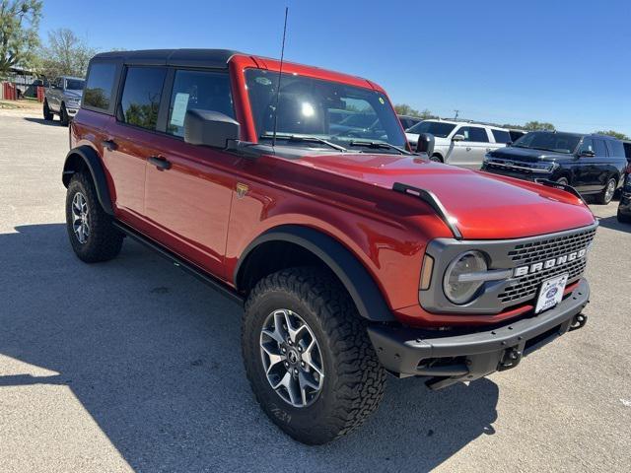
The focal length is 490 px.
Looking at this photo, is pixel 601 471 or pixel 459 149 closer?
pixel 601 471

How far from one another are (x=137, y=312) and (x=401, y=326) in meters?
2.53

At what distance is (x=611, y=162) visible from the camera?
1333 cm

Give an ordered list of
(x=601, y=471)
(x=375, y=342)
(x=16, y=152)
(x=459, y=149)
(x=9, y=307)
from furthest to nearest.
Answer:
(x=459, y=149) → (x=16, y=152) → (x=9, y=307) → (x=601, y=471) → (x=375, y=342)

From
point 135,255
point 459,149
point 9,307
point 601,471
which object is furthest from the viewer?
point 459,149

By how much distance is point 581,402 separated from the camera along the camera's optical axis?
3.32m

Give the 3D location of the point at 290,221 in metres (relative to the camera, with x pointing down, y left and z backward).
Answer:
(-0.08, 0.14, -2.62)

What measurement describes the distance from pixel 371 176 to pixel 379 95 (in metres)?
1.86

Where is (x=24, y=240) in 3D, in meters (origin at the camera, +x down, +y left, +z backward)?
(0.05, 3.25, -5.43)

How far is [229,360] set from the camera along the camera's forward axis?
3.40m

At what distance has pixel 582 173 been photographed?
11.8 meters

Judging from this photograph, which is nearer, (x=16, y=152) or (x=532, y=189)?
(x=532, y=189)

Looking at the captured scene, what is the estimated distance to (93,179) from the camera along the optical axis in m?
4.60

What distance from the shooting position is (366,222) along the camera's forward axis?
7.49 feet

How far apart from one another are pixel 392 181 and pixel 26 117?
25573 millimetres

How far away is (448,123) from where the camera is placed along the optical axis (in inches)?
594

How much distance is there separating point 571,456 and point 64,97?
21.3 metres

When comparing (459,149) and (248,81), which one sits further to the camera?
(459,149)

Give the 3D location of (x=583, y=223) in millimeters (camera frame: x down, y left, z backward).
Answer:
(-77, -1553, -2828)

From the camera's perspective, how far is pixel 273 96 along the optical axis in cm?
324

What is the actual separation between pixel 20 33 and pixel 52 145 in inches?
1281

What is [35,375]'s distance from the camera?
2969 millimetres

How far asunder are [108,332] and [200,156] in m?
1.49
